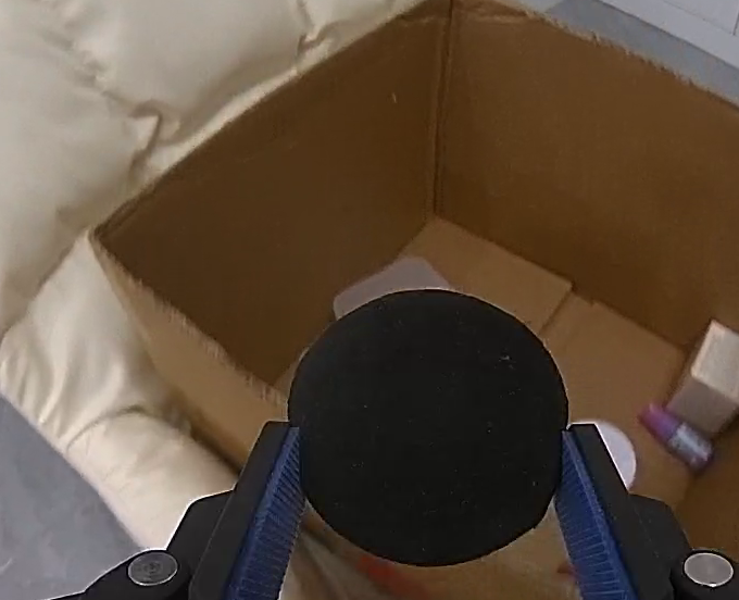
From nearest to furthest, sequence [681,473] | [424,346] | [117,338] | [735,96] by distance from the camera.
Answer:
[424,346], [117,338], [681,473], [735,96]

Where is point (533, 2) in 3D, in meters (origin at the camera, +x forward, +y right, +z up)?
(1.410, 0.372, 0.691)

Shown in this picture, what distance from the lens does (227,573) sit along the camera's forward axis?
80mm

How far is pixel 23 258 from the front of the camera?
0.327m

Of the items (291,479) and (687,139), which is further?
(687,139)

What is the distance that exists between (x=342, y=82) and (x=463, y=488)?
0.290m

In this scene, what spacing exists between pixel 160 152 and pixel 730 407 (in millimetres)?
411

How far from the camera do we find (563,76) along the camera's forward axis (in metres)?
0.374

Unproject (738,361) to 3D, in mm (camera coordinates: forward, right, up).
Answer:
(394, 243, -43)

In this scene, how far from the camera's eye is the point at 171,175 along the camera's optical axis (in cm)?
28.7

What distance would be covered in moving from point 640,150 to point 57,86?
0.348m

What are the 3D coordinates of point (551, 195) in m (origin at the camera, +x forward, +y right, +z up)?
(0.445, 0.125, 0.072)

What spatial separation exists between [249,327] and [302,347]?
7.8 centimetres

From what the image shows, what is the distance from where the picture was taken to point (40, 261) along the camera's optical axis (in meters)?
0.339

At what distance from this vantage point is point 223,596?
0.251ft

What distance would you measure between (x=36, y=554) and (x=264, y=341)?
2.126ft

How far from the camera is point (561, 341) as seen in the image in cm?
47.0

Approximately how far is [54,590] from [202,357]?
0.752 metres

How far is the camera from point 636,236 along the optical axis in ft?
1.376

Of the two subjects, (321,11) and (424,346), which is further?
(321,11)

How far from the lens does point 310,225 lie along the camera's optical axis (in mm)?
405

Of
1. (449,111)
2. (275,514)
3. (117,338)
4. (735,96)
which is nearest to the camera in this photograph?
(275,514)
